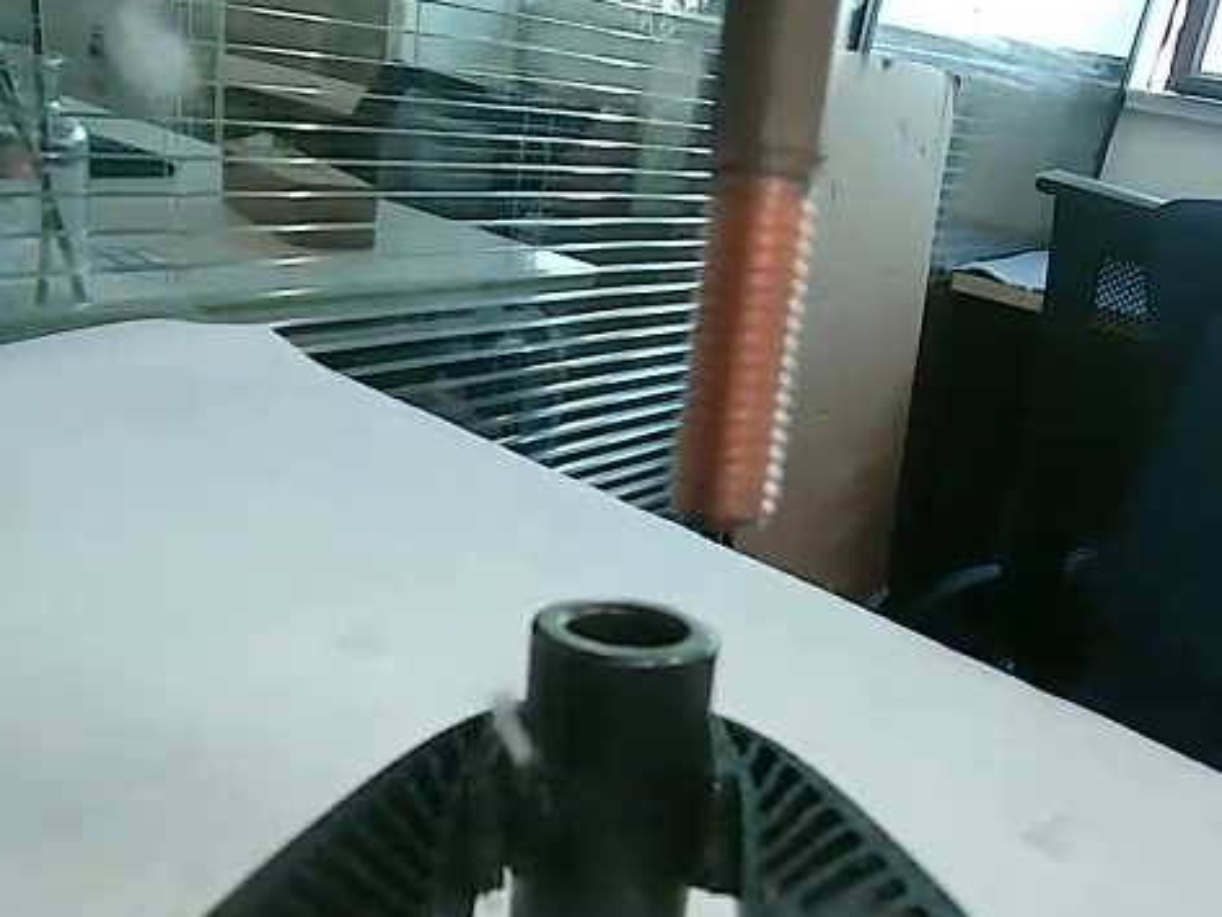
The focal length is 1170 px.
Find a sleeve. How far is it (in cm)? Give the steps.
Position in the image: (617, 788)
Opposite edges: (503, 795), (713, 795)
Span in the image = 713 - 503 = 210 px
True span ≈ 2.3 cm
Distance from the camera = focal length · true span / span in the image = 1170 · 2.3 / 210 = 12.8 cm
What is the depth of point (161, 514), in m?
0.501
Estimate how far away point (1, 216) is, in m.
0.681
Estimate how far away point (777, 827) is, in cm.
11.6
